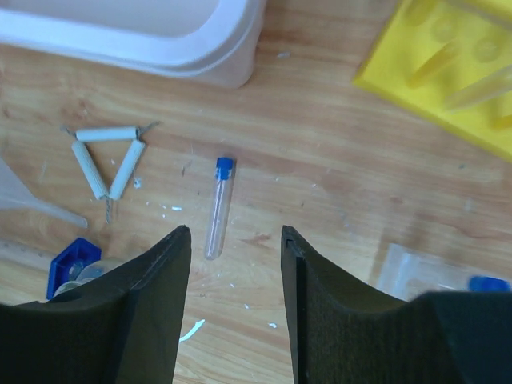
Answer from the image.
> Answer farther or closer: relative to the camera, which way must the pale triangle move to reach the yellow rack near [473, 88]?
closer
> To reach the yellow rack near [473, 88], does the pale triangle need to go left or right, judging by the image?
right
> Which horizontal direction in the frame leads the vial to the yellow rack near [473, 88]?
right
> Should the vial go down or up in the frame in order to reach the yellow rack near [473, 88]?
up
